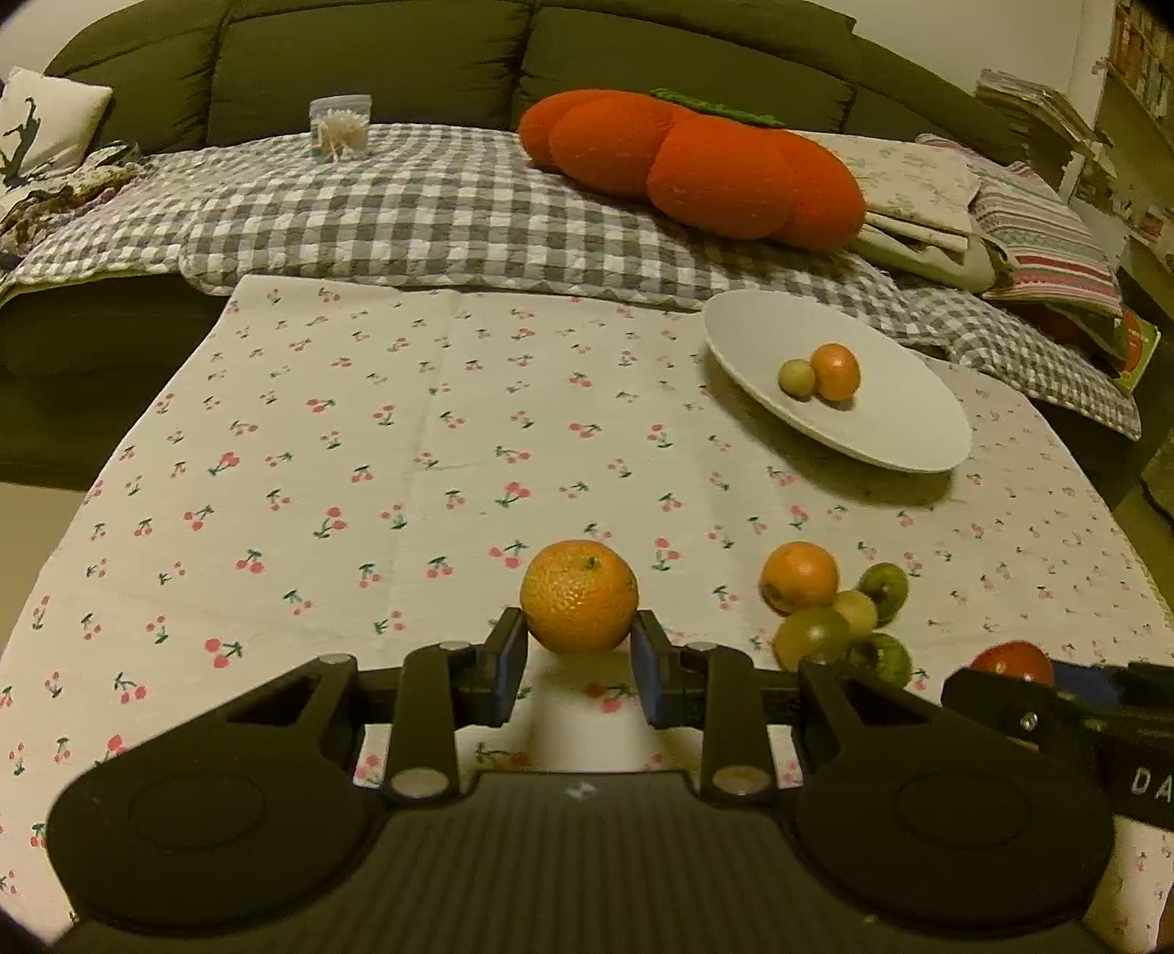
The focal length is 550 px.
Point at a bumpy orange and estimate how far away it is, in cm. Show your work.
Location: (580, 595)
Edges: (519, 602), (638, 591)
Size in pixels = √((638 − 519)² + (602 − 591)²) = 120 px
Physical size ≈ 3.3 cm
Depth = focal length × physical size ÷ size in pixels = 550 × 3.3 ÷ 120 = 15.1 cm
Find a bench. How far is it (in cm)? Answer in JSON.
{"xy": [294, 441], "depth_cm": 25.7}
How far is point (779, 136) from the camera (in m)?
0.41
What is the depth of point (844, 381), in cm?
34.6
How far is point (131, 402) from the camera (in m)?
0.43
